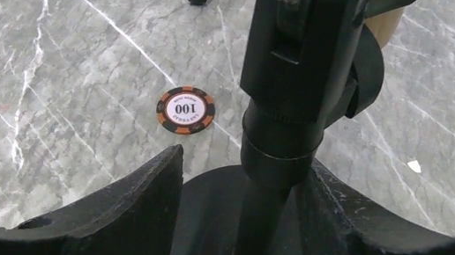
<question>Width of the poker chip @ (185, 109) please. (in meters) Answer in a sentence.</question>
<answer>My estimate is 0.040 m.</answer>
